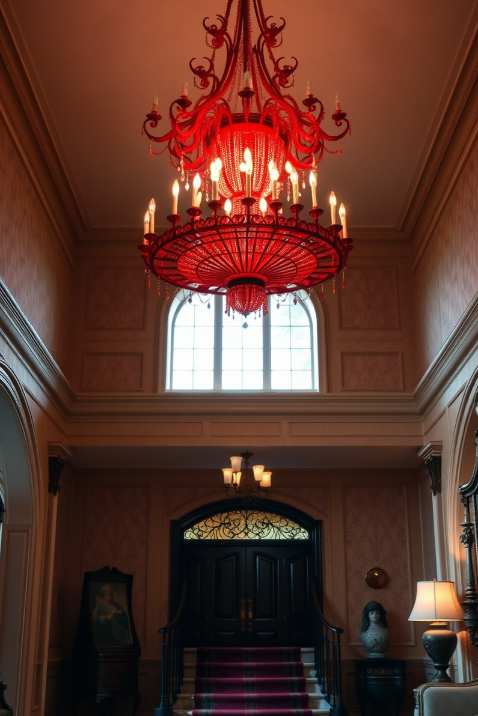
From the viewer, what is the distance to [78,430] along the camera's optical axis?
9.95 meters

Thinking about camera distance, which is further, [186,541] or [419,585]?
[186,541]

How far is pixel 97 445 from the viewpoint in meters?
9.87

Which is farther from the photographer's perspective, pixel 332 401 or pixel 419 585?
pixel 332 401

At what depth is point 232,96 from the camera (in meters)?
7.64

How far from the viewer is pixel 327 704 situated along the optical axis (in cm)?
970

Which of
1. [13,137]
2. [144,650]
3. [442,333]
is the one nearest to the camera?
[13,137]

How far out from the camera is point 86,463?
10879 mm

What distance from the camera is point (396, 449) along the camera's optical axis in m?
9.96

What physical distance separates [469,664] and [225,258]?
5.16 meters

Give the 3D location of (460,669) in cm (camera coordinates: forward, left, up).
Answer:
(811, -218, -307)

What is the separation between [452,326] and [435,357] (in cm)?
54

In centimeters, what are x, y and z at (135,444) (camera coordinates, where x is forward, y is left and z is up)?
(984, 124, -104)

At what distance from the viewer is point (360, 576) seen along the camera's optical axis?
35.3 ft

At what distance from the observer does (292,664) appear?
33.8 ft

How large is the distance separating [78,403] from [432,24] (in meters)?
5.83

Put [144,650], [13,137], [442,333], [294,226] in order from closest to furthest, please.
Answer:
[294,226] < [13,137] < [442,333] < [144,650]

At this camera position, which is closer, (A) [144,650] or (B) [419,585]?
(B) [419,585]

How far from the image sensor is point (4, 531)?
8535mm

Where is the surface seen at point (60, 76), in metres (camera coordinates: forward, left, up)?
(7.60, 1.66, 2.62)

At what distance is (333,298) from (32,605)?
5199 mm

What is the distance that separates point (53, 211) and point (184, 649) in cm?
579

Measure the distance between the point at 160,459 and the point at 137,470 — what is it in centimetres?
76
